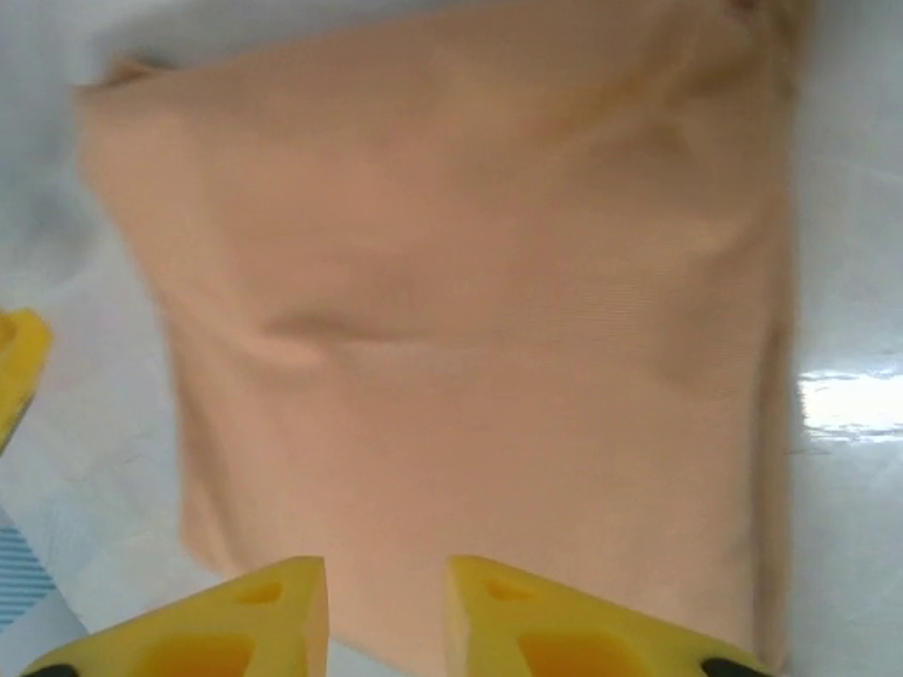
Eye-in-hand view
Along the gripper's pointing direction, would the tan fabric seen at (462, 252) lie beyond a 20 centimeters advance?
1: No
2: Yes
1
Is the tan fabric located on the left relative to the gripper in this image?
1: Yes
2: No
2
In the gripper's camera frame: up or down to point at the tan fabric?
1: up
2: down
1
